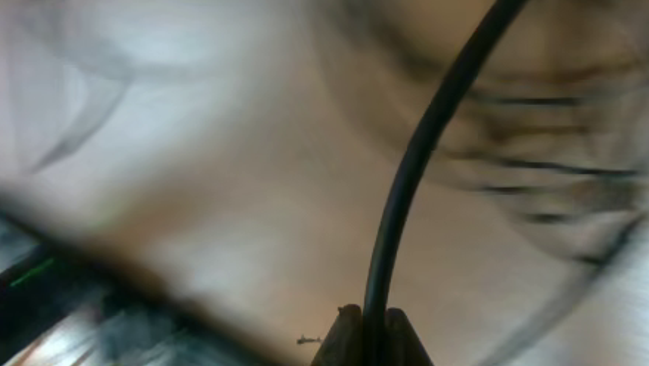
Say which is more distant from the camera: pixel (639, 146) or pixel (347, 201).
Pixel (347, 201)
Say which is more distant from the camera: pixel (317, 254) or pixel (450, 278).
Pixel (317, 254)
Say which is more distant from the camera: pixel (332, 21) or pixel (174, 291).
Pixel (174, 291)
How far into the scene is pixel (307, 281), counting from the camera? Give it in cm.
Roughly 33.2cm
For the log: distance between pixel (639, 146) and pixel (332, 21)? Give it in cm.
Roughly 14.9cm
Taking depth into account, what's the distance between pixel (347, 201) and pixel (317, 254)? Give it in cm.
Roughly 5.2cm
